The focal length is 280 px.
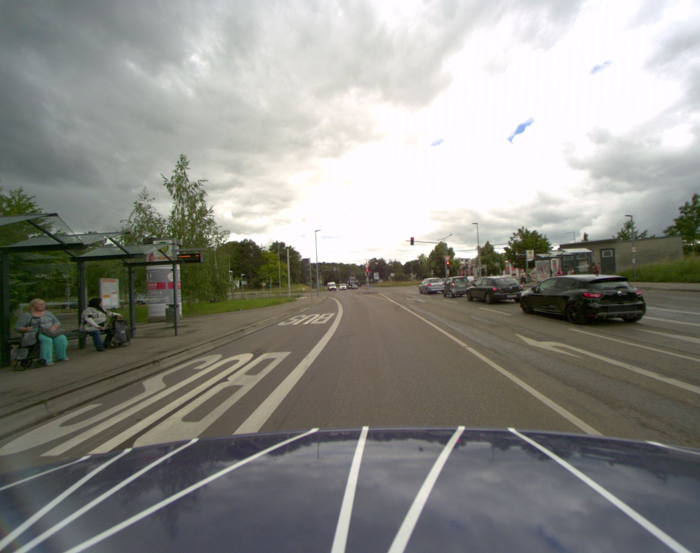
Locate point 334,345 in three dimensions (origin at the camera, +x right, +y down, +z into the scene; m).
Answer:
(-0.42, 1.93, 7.94)

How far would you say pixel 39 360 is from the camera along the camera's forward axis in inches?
233

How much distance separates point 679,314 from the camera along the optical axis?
8.68 m

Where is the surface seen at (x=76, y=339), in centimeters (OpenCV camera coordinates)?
(-643, 151, 707)

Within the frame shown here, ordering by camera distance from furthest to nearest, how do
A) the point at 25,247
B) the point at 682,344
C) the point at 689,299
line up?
the point at 689,299, the point at 25,247, the point at 682,344

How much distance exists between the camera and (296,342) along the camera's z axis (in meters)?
8.62

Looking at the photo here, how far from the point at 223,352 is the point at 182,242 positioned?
13267 millimetres

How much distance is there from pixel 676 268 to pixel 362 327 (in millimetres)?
21907

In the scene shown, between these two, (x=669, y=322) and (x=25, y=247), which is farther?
(x=669, y=322)

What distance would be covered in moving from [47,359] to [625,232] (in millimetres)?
56043

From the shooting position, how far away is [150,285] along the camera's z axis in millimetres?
14338

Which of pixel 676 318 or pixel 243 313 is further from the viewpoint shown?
pixel 243 313

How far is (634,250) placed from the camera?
2017 centimetres

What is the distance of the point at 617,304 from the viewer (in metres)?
7.12

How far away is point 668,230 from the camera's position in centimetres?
3388

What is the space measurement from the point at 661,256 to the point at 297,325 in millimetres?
31609

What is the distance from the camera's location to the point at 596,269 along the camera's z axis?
25521 millimetres

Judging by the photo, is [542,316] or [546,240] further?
[546,240]

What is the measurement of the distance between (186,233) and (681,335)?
2174 centimetres

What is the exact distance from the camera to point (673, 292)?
1321 cm

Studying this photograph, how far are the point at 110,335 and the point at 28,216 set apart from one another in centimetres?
2276

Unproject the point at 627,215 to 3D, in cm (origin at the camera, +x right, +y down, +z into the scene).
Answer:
(2094, -455, 2033)

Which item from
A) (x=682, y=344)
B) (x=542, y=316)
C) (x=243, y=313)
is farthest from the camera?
(x=243, y=313)
